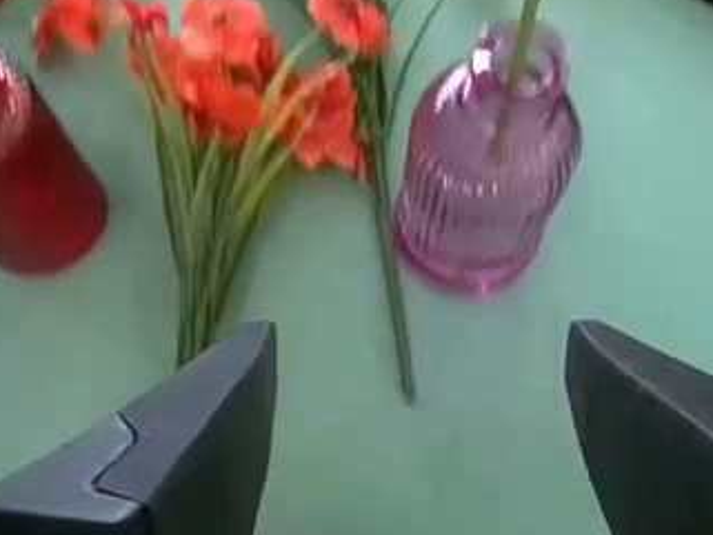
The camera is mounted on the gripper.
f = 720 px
Given the pink vase at 487,176 and the orange-red flower at 354,21, the farther one from the lens is the orange-red flower.
The breadth of the pink vase at 487,176 is about 5.8 cm.
